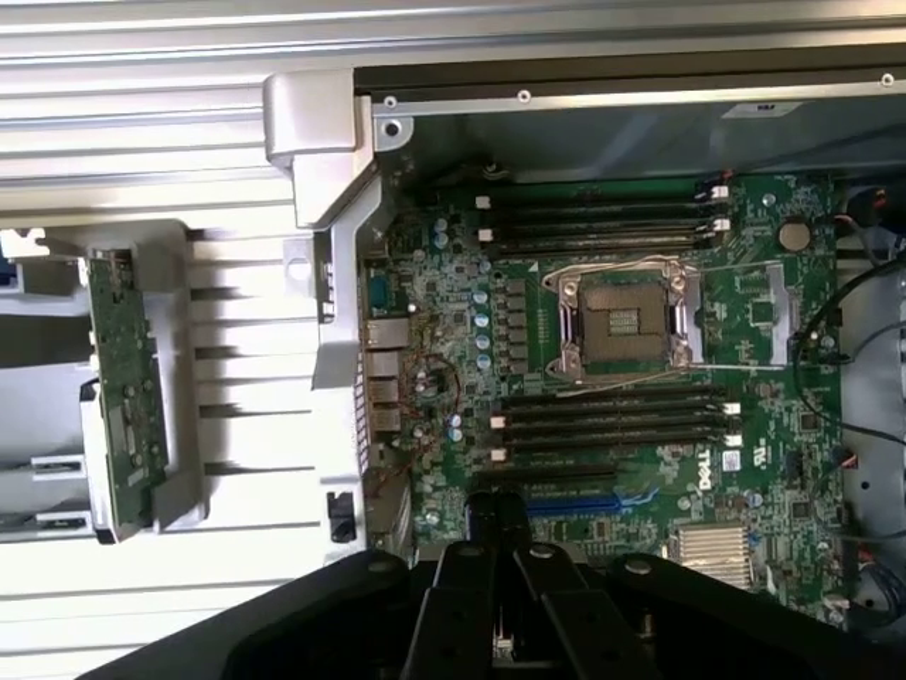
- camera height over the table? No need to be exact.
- It's 37 cm up.
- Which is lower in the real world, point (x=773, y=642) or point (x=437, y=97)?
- It's point (x=437, y=97).
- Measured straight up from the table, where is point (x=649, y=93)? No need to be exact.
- It's 16 cm up.
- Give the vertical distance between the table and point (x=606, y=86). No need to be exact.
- It's 16 cm up.
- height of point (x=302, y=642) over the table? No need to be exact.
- It's 29 cm up.
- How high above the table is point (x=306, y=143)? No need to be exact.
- It's 16 cm up.
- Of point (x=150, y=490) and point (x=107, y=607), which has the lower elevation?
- It's point (x=107, y=607).
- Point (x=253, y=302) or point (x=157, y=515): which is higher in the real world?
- Point (x=157, y=515) is higher.
